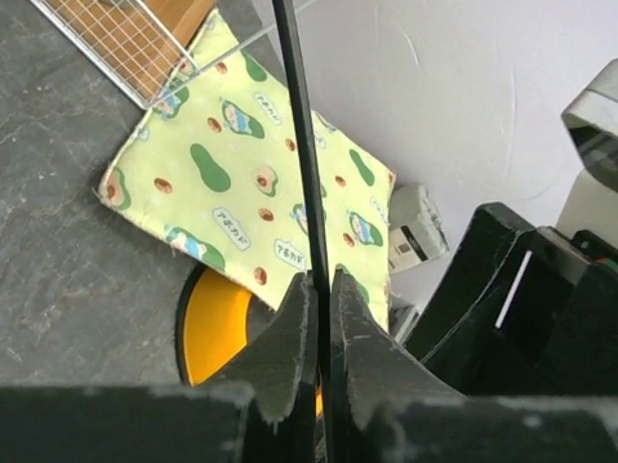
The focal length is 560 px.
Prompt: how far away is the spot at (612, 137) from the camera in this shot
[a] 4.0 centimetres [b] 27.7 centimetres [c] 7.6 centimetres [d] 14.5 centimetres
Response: [d]

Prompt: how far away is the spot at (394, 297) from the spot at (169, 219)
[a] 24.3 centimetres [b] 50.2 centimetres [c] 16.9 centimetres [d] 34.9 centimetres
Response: [b]

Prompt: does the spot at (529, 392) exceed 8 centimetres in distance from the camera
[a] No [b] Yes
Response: [b]

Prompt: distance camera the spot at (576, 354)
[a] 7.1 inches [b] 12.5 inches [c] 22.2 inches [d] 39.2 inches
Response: [a]

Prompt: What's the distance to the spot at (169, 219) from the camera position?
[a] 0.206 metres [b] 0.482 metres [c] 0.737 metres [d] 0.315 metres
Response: [b]

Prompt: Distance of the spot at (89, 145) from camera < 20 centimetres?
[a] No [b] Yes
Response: [a]

